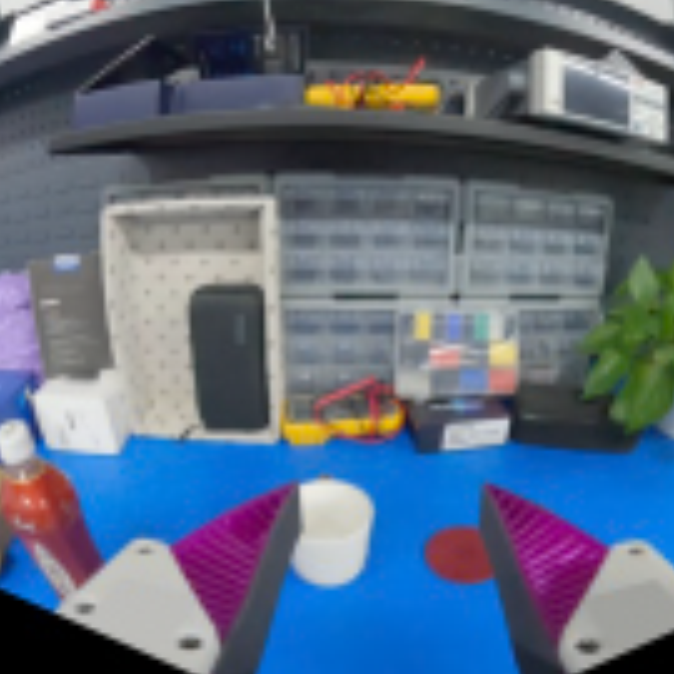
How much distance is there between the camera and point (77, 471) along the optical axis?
53.2 centimetres

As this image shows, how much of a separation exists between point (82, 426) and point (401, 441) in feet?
1.606

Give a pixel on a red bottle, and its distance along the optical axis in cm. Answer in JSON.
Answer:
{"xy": [42, 511], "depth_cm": 22.9}

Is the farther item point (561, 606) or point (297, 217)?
point (297, 217)

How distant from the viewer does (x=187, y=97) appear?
1.749 feet

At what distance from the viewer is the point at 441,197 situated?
2.035ft

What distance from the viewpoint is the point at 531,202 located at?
622 millimetres

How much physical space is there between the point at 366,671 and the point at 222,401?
0.429 m

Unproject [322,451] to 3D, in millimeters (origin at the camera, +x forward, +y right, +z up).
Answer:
(621, -24, -167)

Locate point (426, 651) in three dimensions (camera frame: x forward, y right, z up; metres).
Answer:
(0.301, 0.068, -0.277)

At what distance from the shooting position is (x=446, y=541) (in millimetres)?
435

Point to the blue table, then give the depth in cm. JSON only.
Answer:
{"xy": [376, 651], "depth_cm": 30.6}

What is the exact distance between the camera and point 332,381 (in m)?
0.718

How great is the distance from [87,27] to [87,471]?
27.70 inches

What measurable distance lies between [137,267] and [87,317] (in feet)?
0.385

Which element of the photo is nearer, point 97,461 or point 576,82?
point 576,82

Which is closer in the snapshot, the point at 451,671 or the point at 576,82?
the point at 451,671

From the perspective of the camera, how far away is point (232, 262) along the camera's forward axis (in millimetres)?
628

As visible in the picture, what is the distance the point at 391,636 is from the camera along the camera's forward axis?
32.1cm
